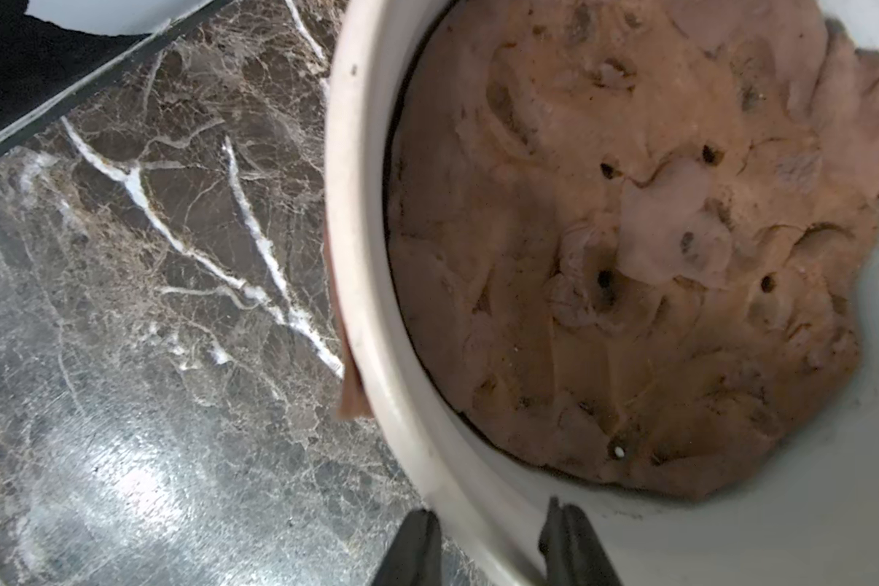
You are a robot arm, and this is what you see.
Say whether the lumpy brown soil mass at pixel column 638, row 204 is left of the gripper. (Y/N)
N
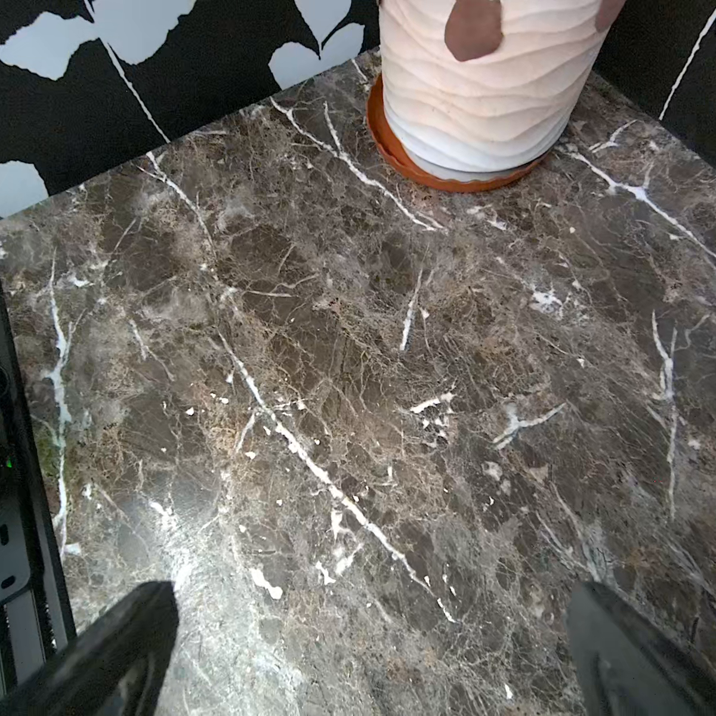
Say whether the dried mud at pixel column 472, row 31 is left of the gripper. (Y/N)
N
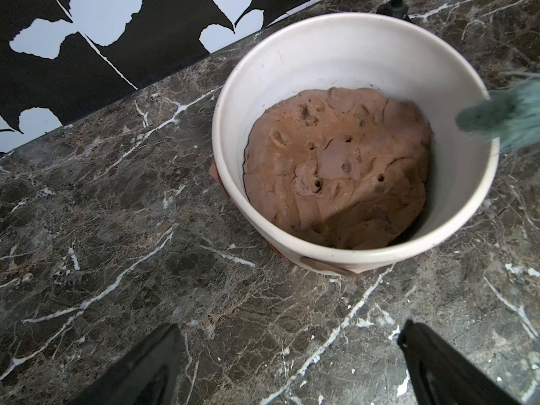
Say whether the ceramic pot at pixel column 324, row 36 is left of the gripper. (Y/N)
N
